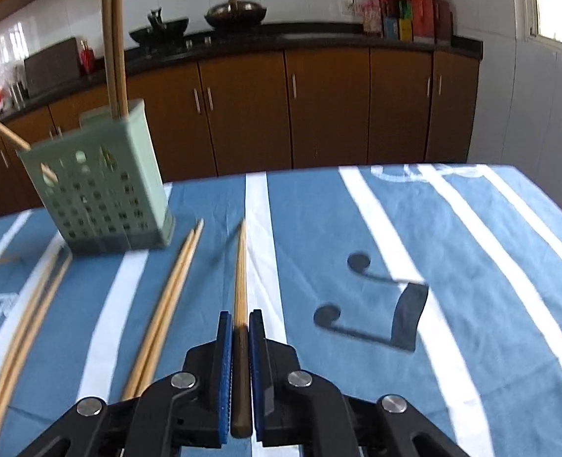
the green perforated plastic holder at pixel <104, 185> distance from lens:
10 in
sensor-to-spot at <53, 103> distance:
42 in
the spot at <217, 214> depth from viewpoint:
14 in
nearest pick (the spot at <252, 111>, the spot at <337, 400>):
The spot at <337, 400>
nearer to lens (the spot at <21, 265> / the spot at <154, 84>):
The spot at <21, 265>
